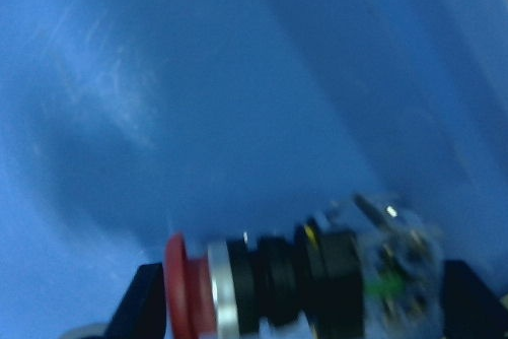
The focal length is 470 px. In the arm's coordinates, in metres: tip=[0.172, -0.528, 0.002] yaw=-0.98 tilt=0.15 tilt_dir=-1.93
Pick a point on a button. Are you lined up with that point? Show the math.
Button: pixel (301, 296)
Going straight down, the gripper lands at: (298, 274)
Gap right in the picture ≈ -0.004 m
Gap up in the picture ≈ 0.012 m, after correcting for the viewing angle (in raw pixels, the point is below the landing spot)
Picture right, in the arm's axes = (cos(yaw), sin(yaw)) = (cos(-0.98), sin(-0.98)) = (0.557, -0.830)
Picture up, in the arm's axes = (-sin(yaw), cos(yaw)) = (0.830, 0.557)
Move = gap right × picture right + gap up × picture up = -0.004 × (0.557, -0.830) + 0.012 × (0.830, 0.557) = (0.008, 0.010) m
Goal = tip + move = (0.172, -0.528) + (0.008, 0.010) = (0.180, -0.518) m
Distance to move = √(0.008² + 0.010²) = 0.013 m
Lined up (within 0.02 m)? 0.013 < 0.02, so yes
